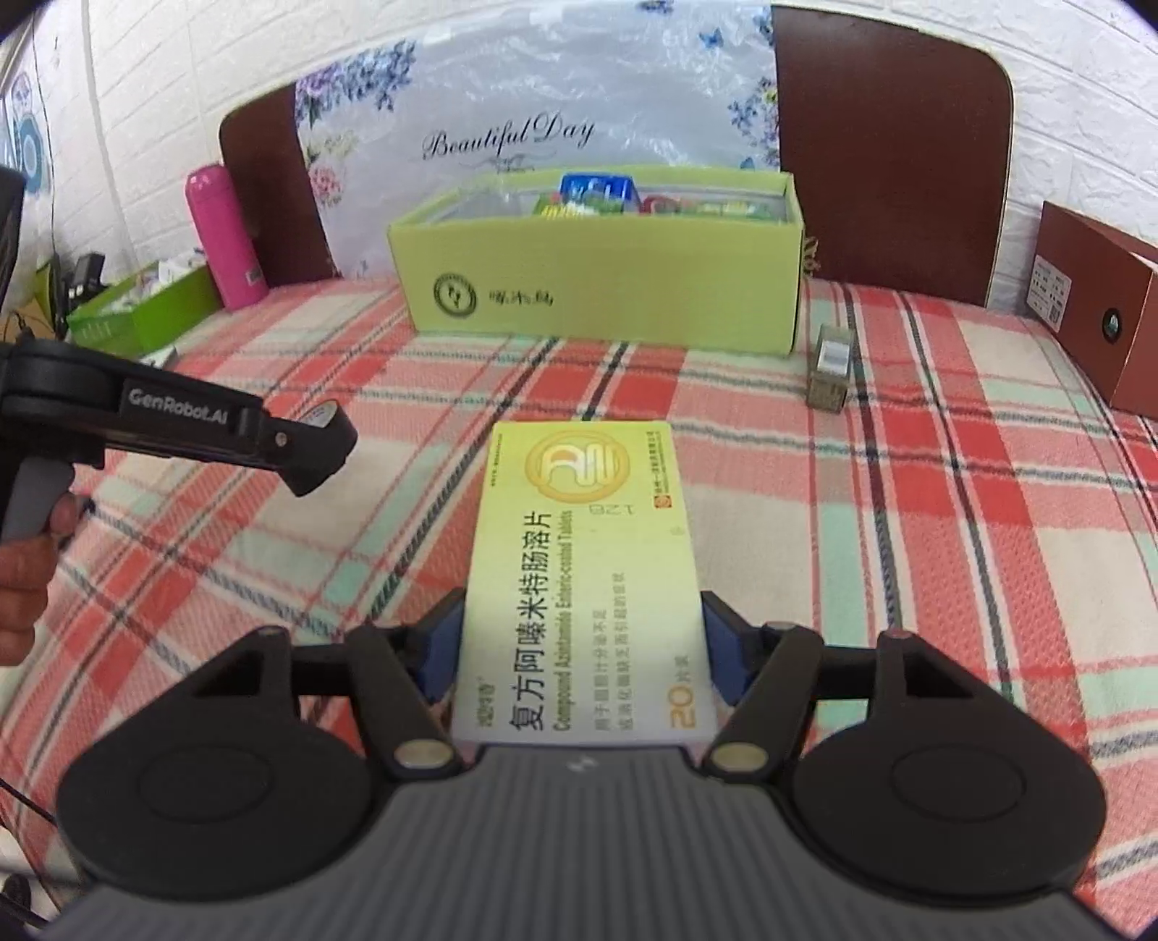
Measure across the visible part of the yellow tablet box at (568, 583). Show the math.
Physical span ≈ 5.9 cm
Edge pixels: (467, 583), (698, 583)
Span in the image = 698 − 467 = 231 px
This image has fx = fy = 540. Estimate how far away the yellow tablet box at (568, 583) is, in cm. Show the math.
Distance = focal length × physical span ÷ span in the image = 540 × 5.9 ÷ 231 = 13.8 cm
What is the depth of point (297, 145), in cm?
45.8
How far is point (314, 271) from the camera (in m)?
0.569
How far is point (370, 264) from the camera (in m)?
0.542
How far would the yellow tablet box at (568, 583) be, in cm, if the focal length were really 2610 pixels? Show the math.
Distance = focal length × physical span ÷ span in the image = 2610 × 5.9 ÷ 231 = 66.7 cm
